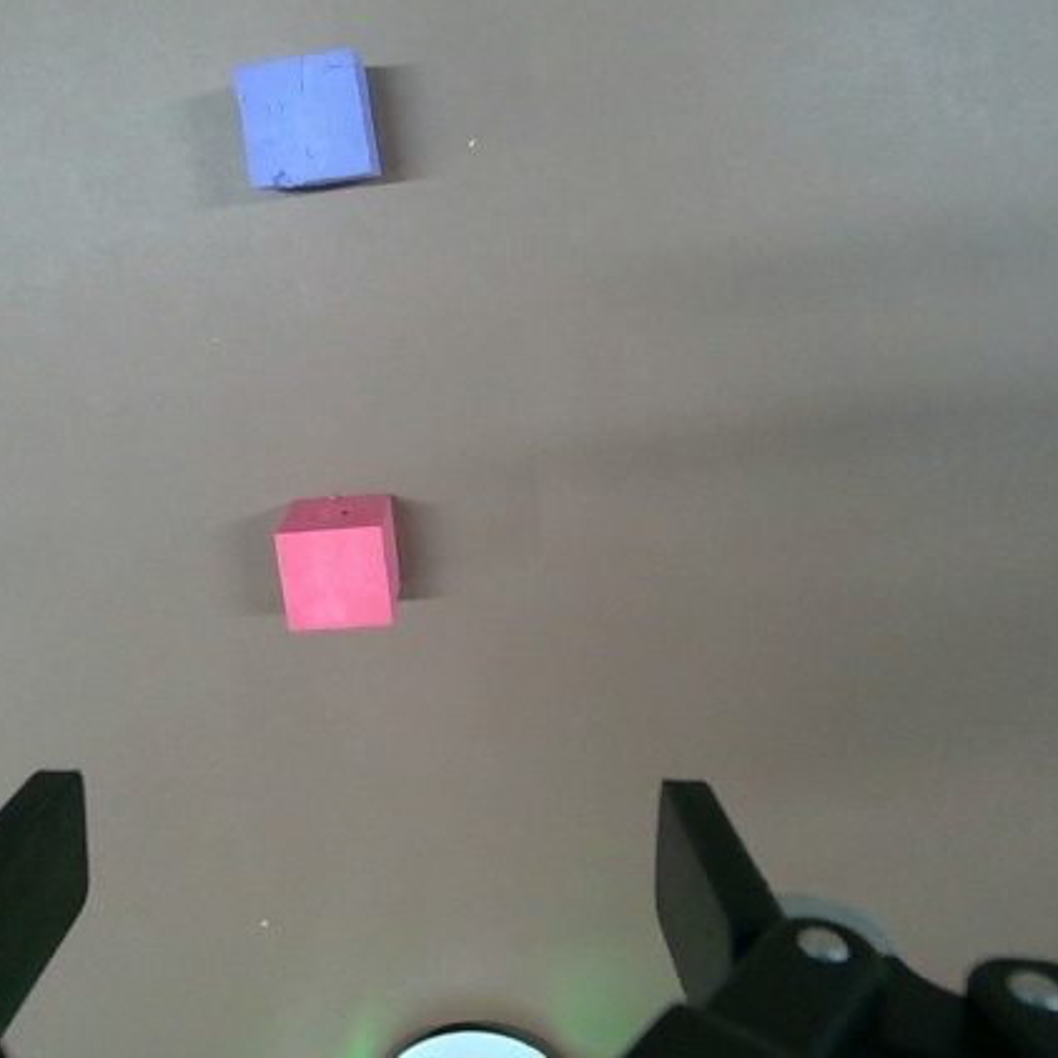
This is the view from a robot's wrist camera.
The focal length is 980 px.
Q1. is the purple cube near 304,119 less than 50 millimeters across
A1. No

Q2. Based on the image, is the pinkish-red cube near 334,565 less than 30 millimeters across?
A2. No

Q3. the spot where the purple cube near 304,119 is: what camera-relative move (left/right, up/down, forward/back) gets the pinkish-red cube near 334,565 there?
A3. Left by 9 millimeters, up by 226 millimeters and back by 63 millimeters

